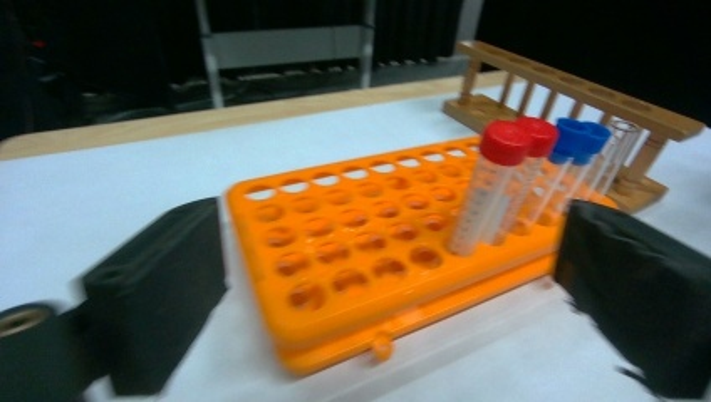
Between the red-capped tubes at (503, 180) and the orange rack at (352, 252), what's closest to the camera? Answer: the red-capped tubes
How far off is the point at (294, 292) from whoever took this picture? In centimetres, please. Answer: 17.4 centimetres
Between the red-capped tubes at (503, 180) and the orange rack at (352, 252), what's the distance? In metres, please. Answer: 0.084 metres
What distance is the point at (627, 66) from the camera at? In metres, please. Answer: 0.905 metres
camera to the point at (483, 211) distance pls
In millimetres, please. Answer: 173 millimetres
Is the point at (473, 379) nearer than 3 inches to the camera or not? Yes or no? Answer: no
